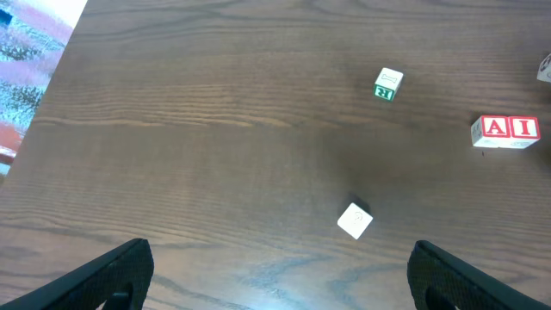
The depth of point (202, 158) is 43.5 cm.
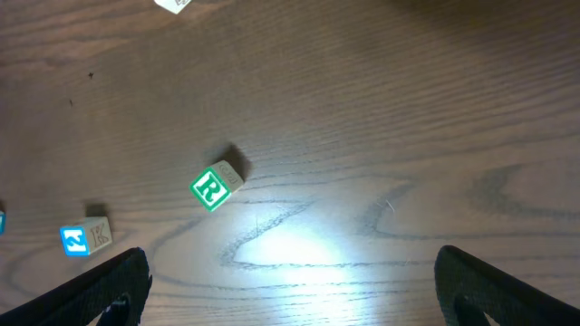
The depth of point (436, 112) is 22.6 cm.
